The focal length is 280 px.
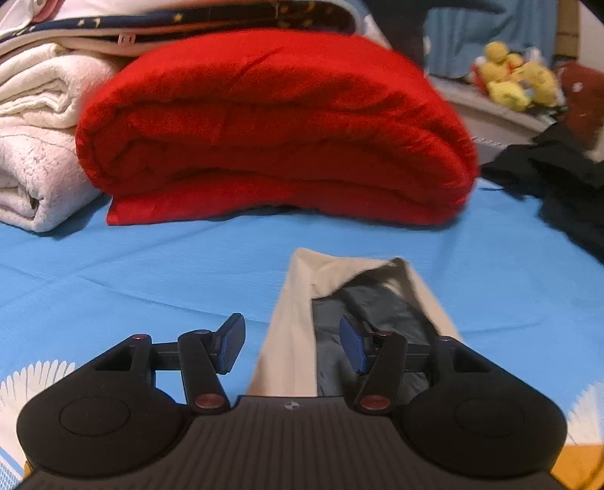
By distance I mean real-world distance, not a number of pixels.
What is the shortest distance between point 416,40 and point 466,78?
105.0 cm

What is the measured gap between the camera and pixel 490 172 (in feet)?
1.667

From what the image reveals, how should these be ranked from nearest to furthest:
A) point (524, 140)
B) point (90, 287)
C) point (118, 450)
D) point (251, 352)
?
point (118, 450), point (251, 352), point (90, 287), point (524, 140)

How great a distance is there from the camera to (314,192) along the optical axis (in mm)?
353

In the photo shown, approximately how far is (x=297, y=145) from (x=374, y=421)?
0.288 meters

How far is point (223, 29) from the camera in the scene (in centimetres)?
29.2

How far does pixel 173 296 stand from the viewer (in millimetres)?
288

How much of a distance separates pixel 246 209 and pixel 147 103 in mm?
197

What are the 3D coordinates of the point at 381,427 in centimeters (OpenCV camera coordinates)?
(1.9, 3.8, 5.0)

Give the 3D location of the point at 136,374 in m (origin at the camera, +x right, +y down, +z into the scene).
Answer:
(-0.044, 0.034, 0.064)

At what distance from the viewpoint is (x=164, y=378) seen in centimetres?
21.7

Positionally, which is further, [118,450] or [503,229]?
[503,229]

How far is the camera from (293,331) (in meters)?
0.197

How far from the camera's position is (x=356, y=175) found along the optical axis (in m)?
0.322

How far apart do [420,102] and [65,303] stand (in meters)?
0.485

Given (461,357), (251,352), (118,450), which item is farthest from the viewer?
(251,352)

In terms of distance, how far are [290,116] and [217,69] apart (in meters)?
0.090

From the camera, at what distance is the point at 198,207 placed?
368mm

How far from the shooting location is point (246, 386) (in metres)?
0.220

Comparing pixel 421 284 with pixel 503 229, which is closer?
pixel 421 284

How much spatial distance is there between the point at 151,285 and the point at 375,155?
0.978 feet

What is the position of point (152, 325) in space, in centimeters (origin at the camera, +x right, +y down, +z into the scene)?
(-14.9, 7.7, 25.9)

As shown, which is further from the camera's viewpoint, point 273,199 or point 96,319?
point 273,199
